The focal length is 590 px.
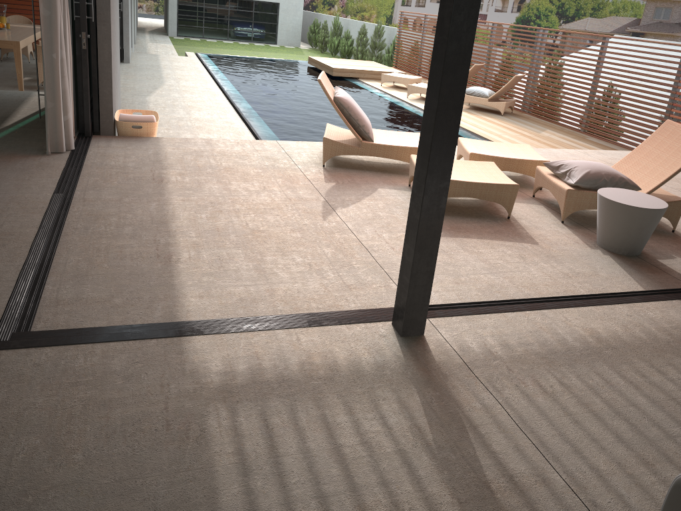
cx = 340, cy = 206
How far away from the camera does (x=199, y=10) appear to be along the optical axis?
29.6 metres

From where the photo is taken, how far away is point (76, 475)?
186 centimetres

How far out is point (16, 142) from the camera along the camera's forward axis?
5.32 meters

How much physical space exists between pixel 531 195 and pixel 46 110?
4334mm

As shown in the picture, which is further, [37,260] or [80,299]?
[37,260]

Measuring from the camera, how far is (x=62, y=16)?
5.02m

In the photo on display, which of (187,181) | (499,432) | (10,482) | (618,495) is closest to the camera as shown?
(10,482)

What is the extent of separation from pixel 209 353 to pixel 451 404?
3.42ft

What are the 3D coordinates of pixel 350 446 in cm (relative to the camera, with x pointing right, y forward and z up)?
(3, 211, -86)

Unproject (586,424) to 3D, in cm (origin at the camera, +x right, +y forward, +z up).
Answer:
(99, 236, -88)

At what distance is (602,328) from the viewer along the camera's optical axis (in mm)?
3136

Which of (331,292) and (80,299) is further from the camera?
(331,292)

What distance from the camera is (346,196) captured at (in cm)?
488

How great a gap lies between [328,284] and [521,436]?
1393mm

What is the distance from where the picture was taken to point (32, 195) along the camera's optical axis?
4102mm

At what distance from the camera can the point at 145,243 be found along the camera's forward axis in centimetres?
360

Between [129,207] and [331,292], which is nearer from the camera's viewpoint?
[331,292]

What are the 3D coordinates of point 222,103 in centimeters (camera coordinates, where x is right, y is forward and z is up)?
(-199, 991, 173)

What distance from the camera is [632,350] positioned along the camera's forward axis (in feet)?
9.66

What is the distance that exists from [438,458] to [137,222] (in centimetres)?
260

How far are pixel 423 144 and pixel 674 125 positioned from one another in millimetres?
3624

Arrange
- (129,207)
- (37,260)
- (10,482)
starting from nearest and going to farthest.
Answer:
(10,482)
(37,260)
(129,207)

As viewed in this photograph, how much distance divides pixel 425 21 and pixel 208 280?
594 inches
